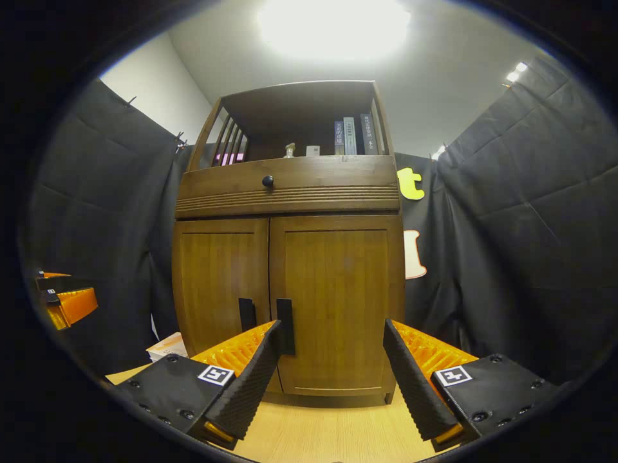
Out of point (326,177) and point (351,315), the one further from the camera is point (326,177).
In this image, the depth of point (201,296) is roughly 16 inches.
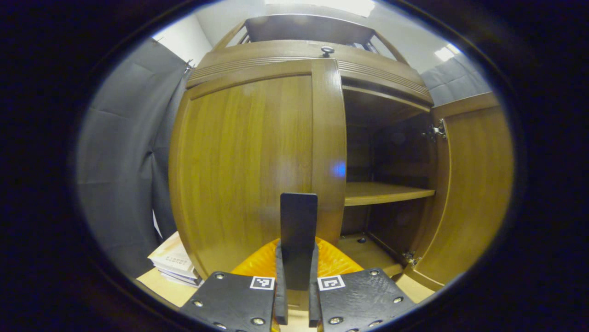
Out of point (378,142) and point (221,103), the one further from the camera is point (378,142).
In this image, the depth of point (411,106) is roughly 9 inches.
